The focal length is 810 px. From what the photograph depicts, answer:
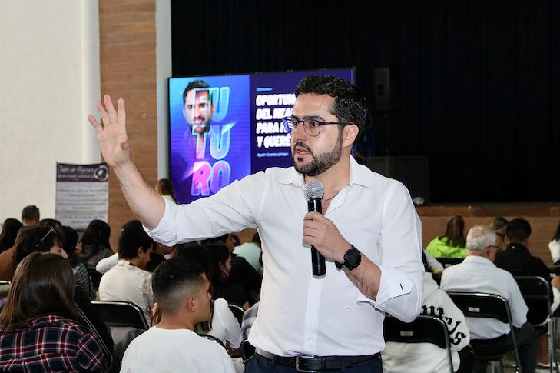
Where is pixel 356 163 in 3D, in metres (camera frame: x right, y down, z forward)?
(0.22, -0.07, 2.39)

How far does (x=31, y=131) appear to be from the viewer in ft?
36.1

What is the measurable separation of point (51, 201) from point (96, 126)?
9044 mm

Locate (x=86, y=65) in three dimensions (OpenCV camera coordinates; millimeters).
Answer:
(-2555, -1592, 10772)

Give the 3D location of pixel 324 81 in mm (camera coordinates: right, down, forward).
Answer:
(125, -294, 2286)

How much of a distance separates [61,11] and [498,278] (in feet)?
25.9

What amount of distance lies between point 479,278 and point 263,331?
2852 millimetres

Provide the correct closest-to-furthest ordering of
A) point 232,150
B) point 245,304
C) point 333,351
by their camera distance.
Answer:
point 333,351 → point 245,304 → point 232,150

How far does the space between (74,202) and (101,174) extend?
0.45 m

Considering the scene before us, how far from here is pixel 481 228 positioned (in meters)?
5.06

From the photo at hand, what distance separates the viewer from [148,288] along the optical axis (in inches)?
178

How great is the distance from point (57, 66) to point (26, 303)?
27.4 feet

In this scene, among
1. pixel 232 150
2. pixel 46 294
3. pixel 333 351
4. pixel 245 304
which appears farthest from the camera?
pixel 232 150

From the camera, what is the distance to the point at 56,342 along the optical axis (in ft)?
9.60

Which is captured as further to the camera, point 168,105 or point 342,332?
point 168,105

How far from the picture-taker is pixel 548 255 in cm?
980

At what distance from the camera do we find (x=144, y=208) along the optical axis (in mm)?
2120

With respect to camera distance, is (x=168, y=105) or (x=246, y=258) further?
(x=168, y=105)

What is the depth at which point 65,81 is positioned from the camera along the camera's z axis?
10814mm

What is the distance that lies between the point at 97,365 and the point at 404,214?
1379mm

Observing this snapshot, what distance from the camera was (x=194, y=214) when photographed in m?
2.24

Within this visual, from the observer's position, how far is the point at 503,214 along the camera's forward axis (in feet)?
34.3
